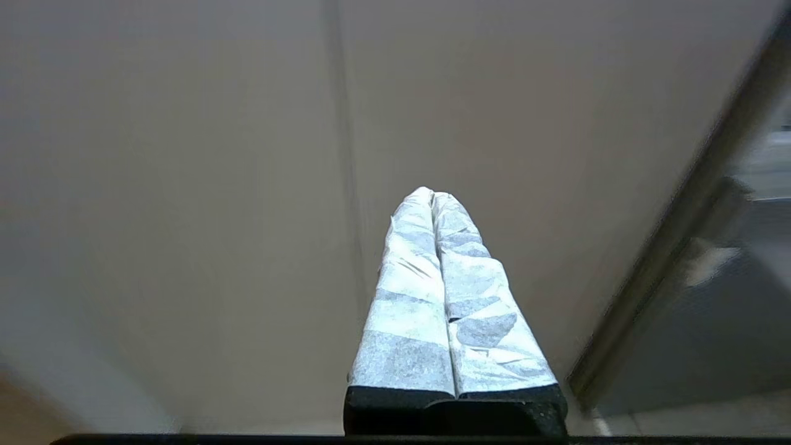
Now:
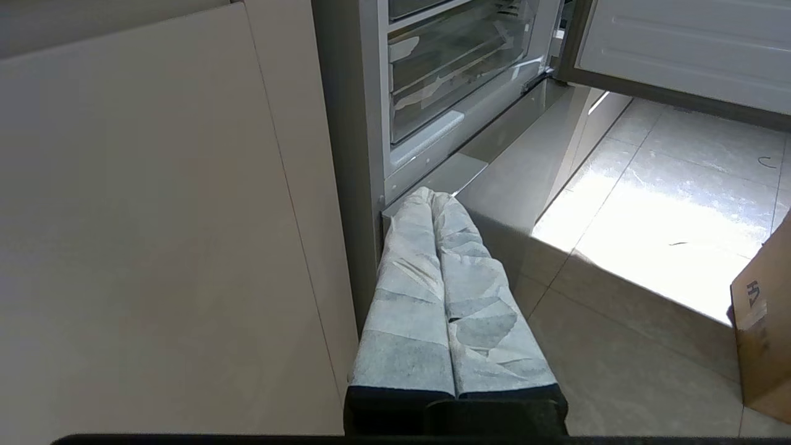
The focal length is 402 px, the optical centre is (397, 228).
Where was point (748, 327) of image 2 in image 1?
out of view
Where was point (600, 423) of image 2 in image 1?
out of view
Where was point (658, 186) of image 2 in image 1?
out of view
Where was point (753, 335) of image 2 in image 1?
out of view
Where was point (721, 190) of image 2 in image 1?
out of view
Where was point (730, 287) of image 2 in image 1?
out of view
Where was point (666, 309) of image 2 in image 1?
out of view
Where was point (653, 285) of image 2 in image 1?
out of view
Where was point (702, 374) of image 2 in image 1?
out of view
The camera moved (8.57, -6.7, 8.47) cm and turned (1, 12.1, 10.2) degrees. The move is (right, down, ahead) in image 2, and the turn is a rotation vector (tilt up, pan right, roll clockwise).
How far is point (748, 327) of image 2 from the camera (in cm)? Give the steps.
Match in image 1: out of view, so can't triangulate
Depth ≈ 110.1 cm
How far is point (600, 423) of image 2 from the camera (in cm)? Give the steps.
Match in image 1: out of view, so can't triangulate
Depth ≈ 98.5 cm
